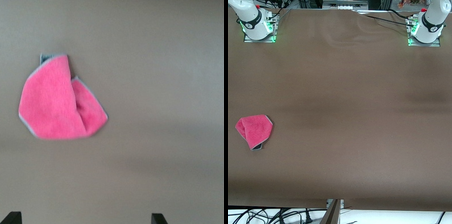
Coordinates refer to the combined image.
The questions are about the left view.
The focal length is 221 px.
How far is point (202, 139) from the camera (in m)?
0.525
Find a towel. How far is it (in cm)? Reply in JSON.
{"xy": [61, 102], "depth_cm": 46.3}
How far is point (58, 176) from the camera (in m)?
0.545
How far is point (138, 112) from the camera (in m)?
0.505
